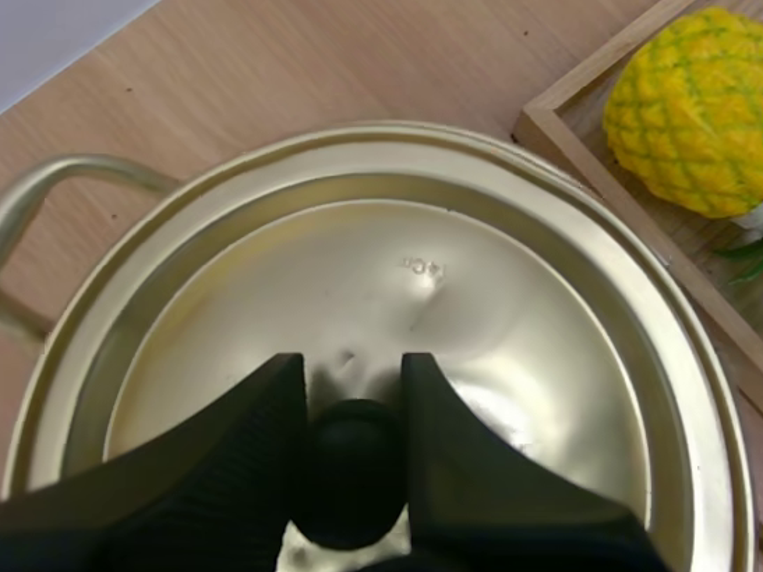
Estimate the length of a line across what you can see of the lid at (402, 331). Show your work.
Actual size: about 16.4 cm
Edge pixels: (80, 292), (720, 370)
Size in pixels = sqrt((720 - 80)^2 + (370 - 292)^2) = 645 px
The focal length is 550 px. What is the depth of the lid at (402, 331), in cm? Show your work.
Distance = focal length * actual size / size in pixels = 550 * 16.4 / 645 = 14.0 cm
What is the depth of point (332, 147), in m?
0.14
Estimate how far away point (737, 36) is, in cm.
16.0
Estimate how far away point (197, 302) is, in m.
0.14
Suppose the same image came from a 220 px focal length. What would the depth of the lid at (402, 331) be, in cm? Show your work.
Distance = focal length * actual size / size in pixels = 220 * 16.4 / 645 = 5.6 cm
